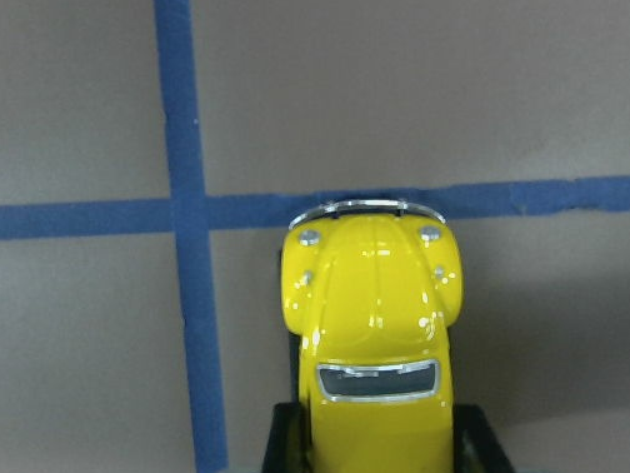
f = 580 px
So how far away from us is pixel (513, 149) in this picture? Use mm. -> 167
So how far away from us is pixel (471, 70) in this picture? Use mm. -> 164
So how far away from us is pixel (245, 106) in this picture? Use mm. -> 167
